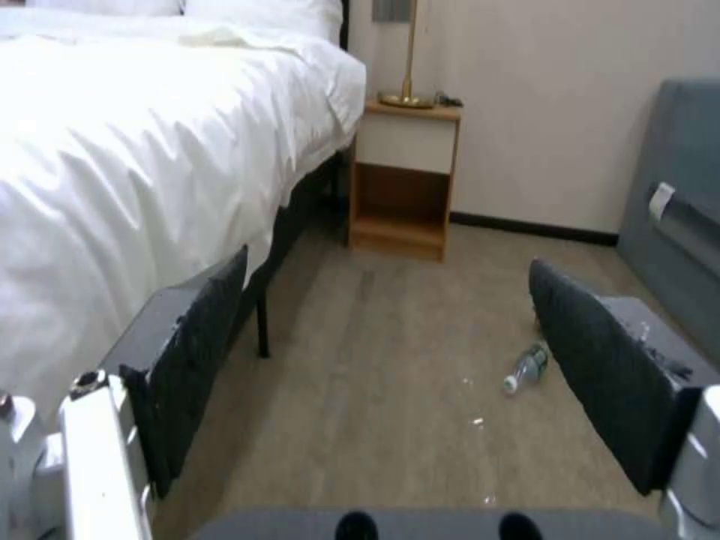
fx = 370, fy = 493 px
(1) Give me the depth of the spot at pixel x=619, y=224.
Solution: approximately 1683 mm
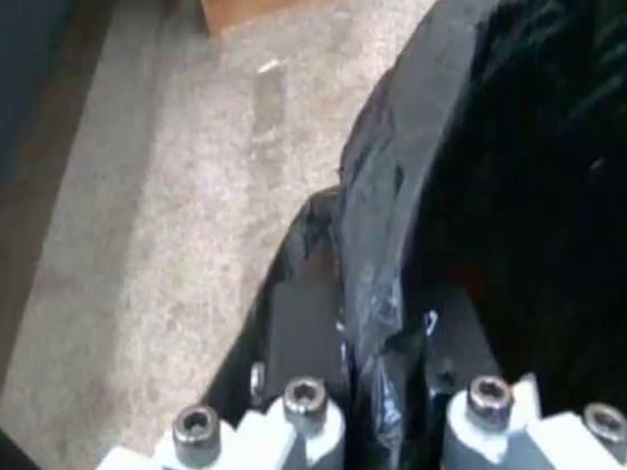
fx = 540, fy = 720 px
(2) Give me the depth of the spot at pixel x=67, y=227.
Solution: approximately 748 mm
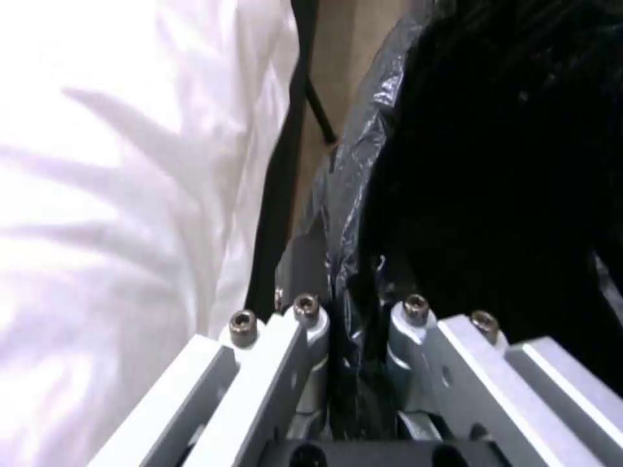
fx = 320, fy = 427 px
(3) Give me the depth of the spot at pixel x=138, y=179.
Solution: approximately 212 mm
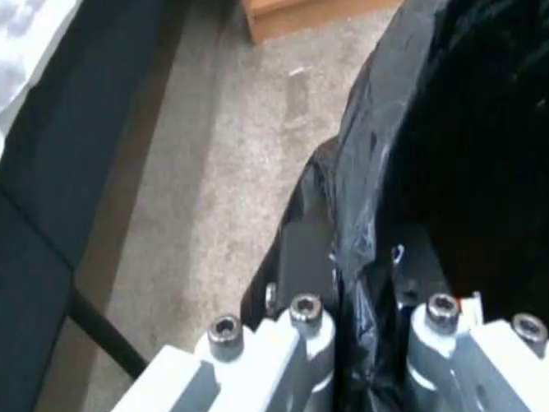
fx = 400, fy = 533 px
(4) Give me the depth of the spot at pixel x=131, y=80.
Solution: approximately 621 mm
